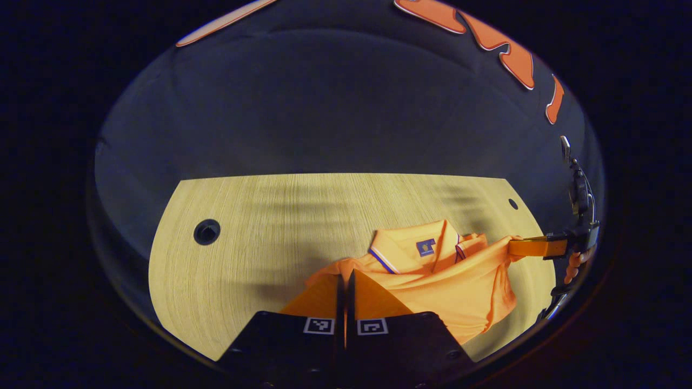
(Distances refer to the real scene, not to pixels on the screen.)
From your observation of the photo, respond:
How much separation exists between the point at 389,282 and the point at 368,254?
66 mm

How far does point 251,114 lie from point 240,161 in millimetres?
118

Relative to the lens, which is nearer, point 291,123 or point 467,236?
point 291,123

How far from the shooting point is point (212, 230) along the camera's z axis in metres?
0.246

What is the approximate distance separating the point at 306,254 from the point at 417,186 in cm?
31.1

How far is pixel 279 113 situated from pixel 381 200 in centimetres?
27.3

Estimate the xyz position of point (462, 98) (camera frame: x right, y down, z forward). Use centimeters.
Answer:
(22.6, -22.0, 22.4)

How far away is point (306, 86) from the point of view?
0.196 m

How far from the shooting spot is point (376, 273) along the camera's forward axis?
0.234 metres

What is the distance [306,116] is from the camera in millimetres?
240

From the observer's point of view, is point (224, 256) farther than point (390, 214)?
No

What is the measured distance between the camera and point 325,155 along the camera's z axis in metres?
0.319

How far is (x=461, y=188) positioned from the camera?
0.426 metres

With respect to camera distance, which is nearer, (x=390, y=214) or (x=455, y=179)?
(x=390, y=214)

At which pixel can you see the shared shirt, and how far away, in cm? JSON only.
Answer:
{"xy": [433, 281], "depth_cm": 21.2}

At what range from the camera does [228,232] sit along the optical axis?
25.3cm

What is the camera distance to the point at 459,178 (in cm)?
45.6

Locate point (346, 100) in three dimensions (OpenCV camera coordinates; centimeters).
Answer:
(0.0, -16.9, 22.6)

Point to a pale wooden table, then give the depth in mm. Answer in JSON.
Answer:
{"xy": [259, 238], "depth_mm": 261}
